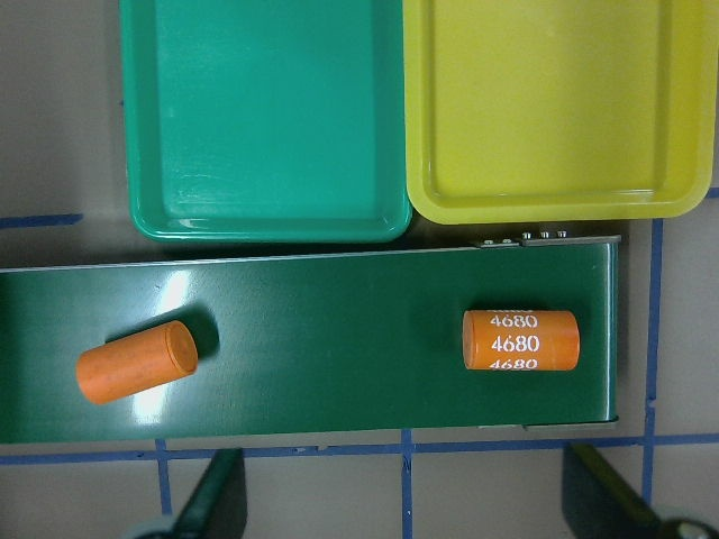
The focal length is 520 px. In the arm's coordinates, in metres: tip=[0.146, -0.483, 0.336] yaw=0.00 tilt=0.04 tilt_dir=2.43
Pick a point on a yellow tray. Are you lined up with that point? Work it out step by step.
Yellow tray: pixel (555, 109)
Where the gripper would land: (387, 318)
Gap right in the picture ~ 0.157 m
Gap up in the picture ~ 0.181 m
Picture right, in the arm's axes = (cos(yaw), sin(yaw)) = (cos(0.00), sin(0.00)) = (1.000, 0.000)
Picture up, in the arm's axes = (-sin(yaw), cos(yaw)) = (0.000, 1.000)
Move = gap right * picture right + gap up * picture up = 0.157 * (1.000, 0.000) + 0.181 * (0.000, 1.000) = (0.157, 0.181) m
Target = tip + move = (0.146, -0.483) + (0.157, 0.181) = (0.303, -0.302) m
Distance to move = sqrt(0.157**2 + 0.181**2) = 0.240 m
Lined up (within 0.02 m)? 0.240 >= 0.02, so no
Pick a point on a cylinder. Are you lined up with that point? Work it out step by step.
Cylinder: pixel (155, 356)
Where the gripper would land: (387, 318)
Gap right in the picture ~ -0.184 m
Gap up in the picture ~ -0.024 m
Picture right, in the arm's axes = (cos(yaw), sin(yaw)) = (cos(0.00), sin(0.00)) = (1.000, 0.000)
Picture up, in the arm's axes = (-sin(yaw), cos(yaw)) = (0.000, 1.000)
Move = gap right * picture right + gap up * picture up = -0.184 * (1.000, 0.000) + (-0.024) * (0.000, 1.000) = (-0.184, -0.024) m
Target = tip + move = (0.146, -0.483) + (-0.184, -0.024) = (-0.038, -0.507) m
Distance to move = sqrt((-0.184)**2 + (-0.024)**2) = 0.186 m
Lined up (within 0.02 m)? 0.186 >= 0.02, so no
